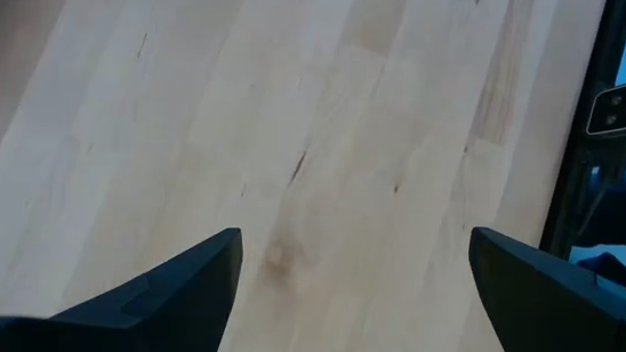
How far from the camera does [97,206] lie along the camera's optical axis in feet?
1.008

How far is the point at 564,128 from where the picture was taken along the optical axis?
0.347 m

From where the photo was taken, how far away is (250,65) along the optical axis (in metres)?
0.327

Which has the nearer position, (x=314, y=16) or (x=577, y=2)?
(x=314, y=16)

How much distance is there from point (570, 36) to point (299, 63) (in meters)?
0.267

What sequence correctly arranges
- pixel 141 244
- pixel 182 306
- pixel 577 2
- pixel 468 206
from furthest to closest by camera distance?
1. pixel 577 2
2. pixel 468 206
3. pixel 141 244
4. pixel 182 306

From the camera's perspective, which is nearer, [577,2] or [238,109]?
[238,109]

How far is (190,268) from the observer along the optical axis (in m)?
0.078

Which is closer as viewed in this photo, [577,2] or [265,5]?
[265,5]

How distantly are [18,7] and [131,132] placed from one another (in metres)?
0.144

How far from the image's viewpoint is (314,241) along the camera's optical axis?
0.318 meters

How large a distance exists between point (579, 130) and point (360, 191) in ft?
0.717

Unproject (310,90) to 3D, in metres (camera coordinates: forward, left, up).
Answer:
(0.330, 0.003, 0.076)

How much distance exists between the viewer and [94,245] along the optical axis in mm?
304

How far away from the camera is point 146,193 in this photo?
0.311 m

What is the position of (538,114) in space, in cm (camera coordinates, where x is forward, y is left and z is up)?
(34.6, -21.4, 5.8)

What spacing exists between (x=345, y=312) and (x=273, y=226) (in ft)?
0.315

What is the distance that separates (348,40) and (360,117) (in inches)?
2.81

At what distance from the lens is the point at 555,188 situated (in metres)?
0.345

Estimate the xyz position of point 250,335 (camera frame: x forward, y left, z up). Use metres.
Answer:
(0.308, 0.052, -0.133)

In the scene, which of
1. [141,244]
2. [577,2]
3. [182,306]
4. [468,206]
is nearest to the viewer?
[182,306]

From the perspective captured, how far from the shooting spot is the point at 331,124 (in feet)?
1.077

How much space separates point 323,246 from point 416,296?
0.093 meters
